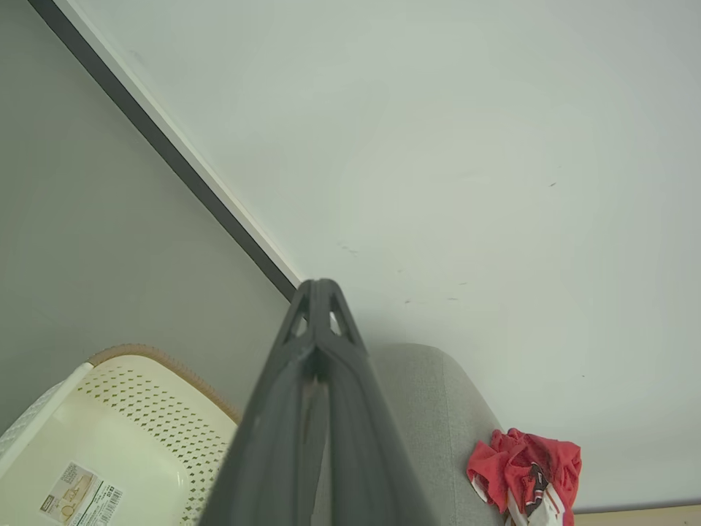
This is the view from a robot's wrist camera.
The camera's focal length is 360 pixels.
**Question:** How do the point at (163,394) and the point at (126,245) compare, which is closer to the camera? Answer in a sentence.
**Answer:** In the depth comparison of the point at (163,394) and the point at (126,245), the closer one is the point at (163,394).

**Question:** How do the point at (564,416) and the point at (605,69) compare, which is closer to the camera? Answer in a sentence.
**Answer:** In the depth comparison of the point at (564,416) and the point at (605,69), the closer one is the point at (605,69).

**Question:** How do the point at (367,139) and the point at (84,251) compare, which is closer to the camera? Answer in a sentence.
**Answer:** In the depth comparison of the point at (367,139) and the point at (84,251), the closer one is the point at (84,251).

